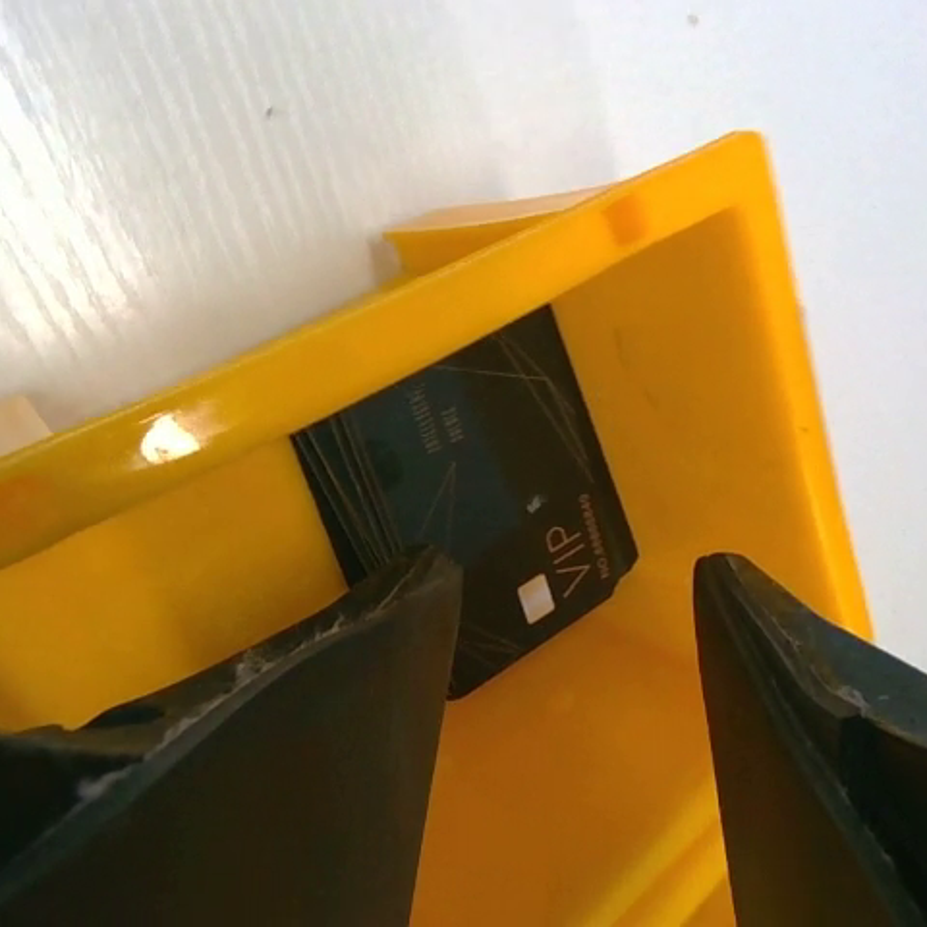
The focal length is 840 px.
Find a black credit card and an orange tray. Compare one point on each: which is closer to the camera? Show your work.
Black credit card: at (472, 485), depth ≈ 19.8 cm
Orange tray: at (703, 387), depth ≈ 17.3 cm
Comparison: 17.3 < 19.8
Closer: orange tray
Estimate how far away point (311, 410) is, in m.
0.106
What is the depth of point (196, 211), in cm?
16.3
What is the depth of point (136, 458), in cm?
9.4
